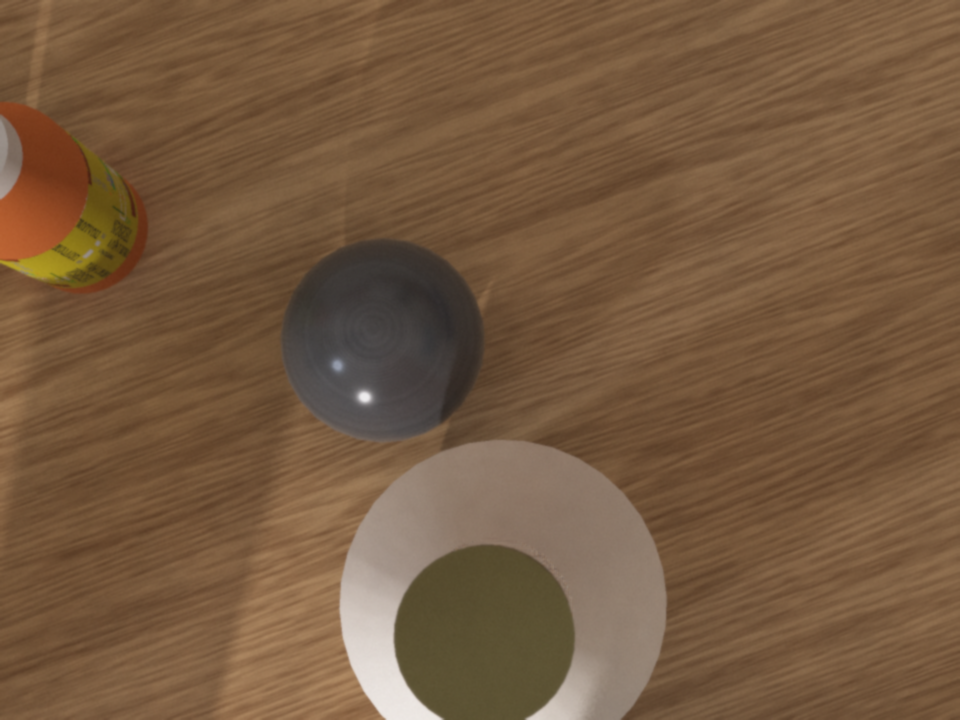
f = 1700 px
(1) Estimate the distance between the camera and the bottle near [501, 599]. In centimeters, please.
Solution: 28.0 cm
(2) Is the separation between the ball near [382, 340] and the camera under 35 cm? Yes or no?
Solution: no
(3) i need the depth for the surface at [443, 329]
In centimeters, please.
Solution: 52.9 cm
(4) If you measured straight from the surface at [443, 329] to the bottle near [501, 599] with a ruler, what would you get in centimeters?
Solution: 25.4 cm
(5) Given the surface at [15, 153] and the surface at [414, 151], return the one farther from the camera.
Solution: the surface at [414, 151]
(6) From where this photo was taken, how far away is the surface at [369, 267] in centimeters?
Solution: 53.1 cm
